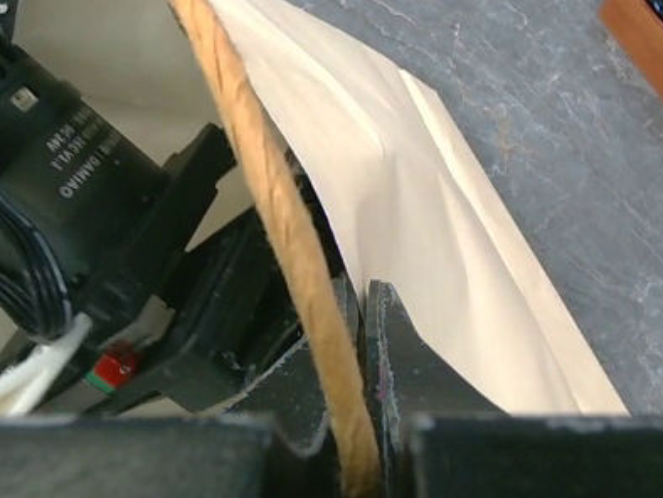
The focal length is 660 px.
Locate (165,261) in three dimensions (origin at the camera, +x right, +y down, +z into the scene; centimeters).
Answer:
(-4.0, 0.3, 16.4)

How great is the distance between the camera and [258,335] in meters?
0.156

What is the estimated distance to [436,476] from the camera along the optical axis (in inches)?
1.39

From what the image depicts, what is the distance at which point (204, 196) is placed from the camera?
0.602 ft

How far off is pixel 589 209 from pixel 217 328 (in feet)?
1.385

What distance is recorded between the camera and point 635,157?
1.680 feet

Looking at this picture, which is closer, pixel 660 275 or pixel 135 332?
pixel 135 332

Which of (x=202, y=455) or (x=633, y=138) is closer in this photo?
(x=202, y=455)

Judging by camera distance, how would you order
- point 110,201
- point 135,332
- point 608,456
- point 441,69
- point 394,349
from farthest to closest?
point 441,69, point 110,201, point 135,332, point 394,349, point 608,456

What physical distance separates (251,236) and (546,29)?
47.2 cm

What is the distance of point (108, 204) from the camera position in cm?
17.2

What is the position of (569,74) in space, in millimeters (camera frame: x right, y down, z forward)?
(200, -146, 532)

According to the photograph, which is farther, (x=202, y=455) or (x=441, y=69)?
(x=441, y=69)

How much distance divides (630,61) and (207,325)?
51.6 cm

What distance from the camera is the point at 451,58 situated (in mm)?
533

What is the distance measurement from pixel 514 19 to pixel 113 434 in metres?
0.576

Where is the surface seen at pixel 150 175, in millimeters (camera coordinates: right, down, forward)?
(-50, -21, 185)

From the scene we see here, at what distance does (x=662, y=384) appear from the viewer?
46.2cm

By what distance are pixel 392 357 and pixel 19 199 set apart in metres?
0.107

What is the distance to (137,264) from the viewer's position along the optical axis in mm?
156

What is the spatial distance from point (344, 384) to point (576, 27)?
552 millimetres

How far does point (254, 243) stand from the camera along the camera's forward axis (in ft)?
0.528

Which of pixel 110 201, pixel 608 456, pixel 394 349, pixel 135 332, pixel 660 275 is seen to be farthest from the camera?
pixel 660 275
